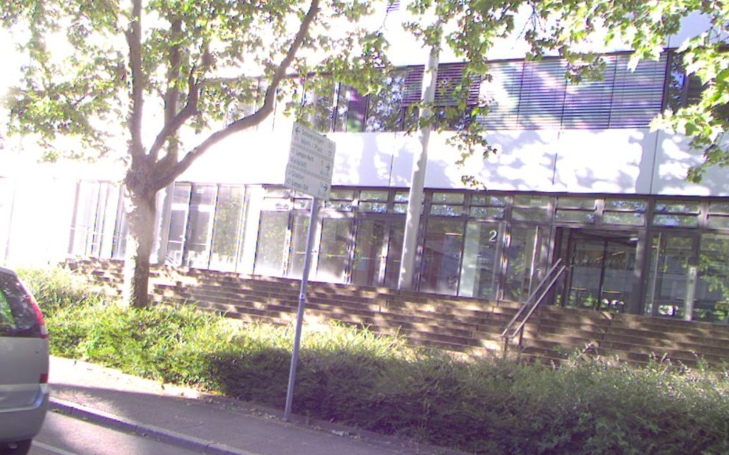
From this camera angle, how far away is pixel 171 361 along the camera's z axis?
10257 mm

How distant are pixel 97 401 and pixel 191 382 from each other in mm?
1744

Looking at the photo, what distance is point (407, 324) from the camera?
646 inches

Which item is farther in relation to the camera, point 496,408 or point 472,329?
point 472,329

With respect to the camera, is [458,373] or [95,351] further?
[95,351]

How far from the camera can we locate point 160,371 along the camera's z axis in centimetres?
1026

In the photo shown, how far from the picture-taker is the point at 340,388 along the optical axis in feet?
30.0

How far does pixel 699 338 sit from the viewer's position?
48.6ft

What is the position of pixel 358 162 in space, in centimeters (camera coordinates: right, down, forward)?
(-24, -199, 2405)

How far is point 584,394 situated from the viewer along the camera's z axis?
7940 mm

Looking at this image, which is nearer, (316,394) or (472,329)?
(316,394)

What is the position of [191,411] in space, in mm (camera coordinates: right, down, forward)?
(-2160, 2217, 8825)

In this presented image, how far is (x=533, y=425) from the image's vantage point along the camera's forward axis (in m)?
8.09

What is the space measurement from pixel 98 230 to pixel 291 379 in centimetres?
1901

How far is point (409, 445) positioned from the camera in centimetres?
845

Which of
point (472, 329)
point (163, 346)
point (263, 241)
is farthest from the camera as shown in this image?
point (263, 241)

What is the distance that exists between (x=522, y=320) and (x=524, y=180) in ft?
20.8

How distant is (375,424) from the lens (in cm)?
875

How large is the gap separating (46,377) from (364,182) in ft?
62.7

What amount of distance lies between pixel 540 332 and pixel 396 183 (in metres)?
9.02

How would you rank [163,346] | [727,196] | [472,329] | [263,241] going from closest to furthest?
[163,346] → [472,329] → [727,196] → [263,241]

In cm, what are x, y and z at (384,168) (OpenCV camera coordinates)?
(60, -178, 2362)

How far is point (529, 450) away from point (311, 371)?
294 cm
